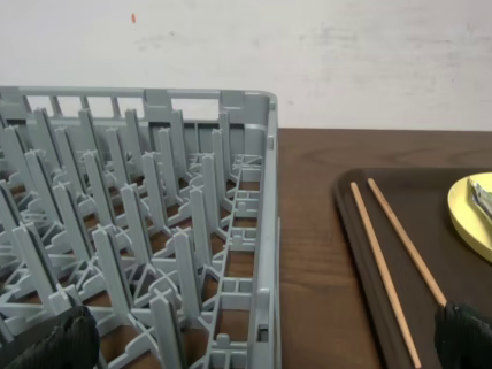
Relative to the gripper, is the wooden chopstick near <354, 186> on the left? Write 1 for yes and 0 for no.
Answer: 0
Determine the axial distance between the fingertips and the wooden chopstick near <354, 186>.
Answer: 33 centimeters
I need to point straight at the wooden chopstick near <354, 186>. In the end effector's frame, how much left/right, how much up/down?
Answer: 11 centimeters right, 12 centimeters down
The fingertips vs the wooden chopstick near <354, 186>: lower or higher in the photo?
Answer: lower
